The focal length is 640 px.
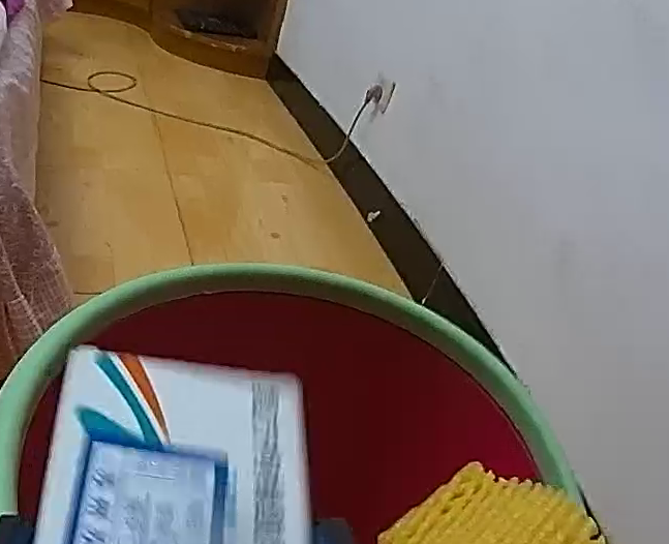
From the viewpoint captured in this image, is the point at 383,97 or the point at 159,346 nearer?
the point at 159,346

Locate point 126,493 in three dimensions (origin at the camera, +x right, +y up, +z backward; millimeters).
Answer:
(-34, -37, -98)

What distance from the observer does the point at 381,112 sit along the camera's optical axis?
5.324 ft

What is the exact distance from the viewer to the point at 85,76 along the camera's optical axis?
1945mm

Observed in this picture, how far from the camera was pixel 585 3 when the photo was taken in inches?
38.71

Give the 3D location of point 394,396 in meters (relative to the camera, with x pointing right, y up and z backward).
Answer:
(0.032, -0.063, -0.322)

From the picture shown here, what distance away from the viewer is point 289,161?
1.802 meters

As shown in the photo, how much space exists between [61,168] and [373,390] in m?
1.333

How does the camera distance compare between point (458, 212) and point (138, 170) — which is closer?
point (458, 212)

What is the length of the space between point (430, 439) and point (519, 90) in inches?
39.03

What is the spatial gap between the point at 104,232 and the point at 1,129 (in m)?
0.672

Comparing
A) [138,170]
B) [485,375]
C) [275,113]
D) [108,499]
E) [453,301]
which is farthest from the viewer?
[275,113]

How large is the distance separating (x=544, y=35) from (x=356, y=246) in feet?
2.247

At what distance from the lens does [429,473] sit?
0.325m

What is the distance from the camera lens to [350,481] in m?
0.355

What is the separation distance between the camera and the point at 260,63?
2307mm

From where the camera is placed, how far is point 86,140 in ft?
5.166

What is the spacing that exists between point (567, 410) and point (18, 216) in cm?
87.8

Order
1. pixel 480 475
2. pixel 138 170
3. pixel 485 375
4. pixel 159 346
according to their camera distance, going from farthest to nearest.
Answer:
1. pixel 138 170
2. pixel 485 375
3. pixel 159 346
4. pixel 480 475

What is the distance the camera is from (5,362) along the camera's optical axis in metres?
0.645

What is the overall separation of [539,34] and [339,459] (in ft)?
3.311

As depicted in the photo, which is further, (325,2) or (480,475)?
(325,2)

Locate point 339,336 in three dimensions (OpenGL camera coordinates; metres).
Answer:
(0.003, -0.031, -0.312)
